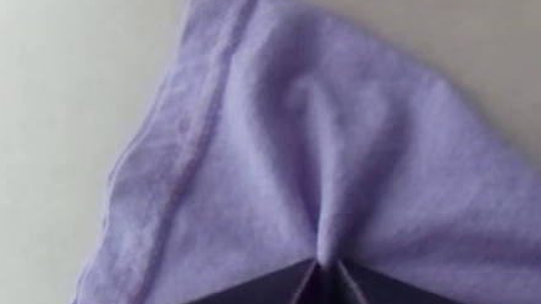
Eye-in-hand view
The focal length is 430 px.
lens-to-pixel (313, 204) distance: 110mm.
camera-to-pixel (415, 233) distance: 102mm.
pixel (254, 139) distance to camera: 116mm.
pixel (253, 166) observed depth: 116mm.
Euclidean distance pixel (485, 27) to pixel (150, 257): 121mm.
